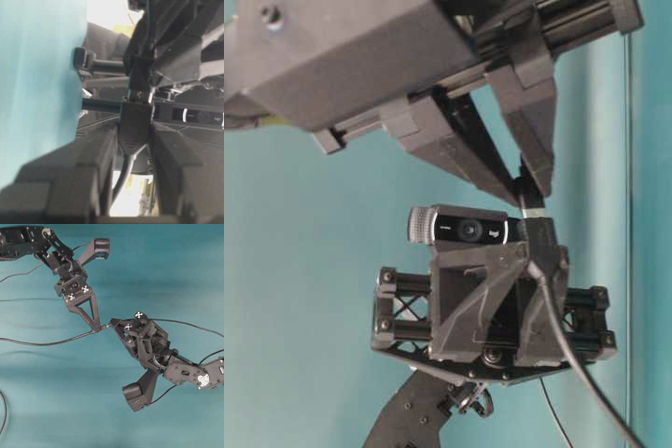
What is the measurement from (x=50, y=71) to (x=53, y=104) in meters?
0.05

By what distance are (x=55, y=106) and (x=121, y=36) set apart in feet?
2.28

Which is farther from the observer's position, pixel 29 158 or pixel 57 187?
pixel 29 158

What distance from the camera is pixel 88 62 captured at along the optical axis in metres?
0.51

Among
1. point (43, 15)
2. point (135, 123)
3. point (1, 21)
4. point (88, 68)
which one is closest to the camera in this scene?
point (135, 123)

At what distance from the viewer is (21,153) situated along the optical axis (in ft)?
1.20

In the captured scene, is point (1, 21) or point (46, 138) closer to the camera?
point (1, 21)

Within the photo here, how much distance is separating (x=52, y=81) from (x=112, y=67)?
0.482ft

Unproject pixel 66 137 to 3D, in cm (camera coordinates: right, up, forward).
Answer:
(-7.4, -4.1, 48.1)

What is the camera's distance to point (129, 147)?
0.16 meters

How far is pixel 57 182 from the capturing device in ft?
0.25

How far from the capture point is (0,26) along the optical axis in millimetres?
298

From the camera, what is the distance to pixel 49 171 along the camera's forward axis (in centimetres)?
8.1

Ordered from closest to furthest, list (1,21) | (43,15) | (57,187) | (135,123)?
(57,187) < (135,123) < (1,21) < (43,15)

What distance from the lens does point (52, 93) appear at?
0.42 metres

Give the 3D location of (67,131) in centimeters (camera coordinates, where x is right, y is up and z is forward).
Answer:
(-7.2, -3.1, 48.4)

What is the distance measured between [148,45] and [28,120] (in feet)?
0.83

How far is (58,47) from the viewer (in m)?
0.42

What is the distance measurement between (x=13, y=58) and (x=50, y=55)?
0.09 meters

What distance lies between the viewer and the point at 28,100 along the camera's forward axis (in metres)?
0.37

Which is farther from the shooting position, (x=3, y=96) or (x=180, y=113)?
(x=180, y=113)

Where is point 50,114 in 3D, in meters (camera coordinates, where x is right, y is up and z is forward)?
(-0.088, -0.003, 0.424)

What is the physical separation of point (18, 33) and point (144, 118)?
22.7 centimetres
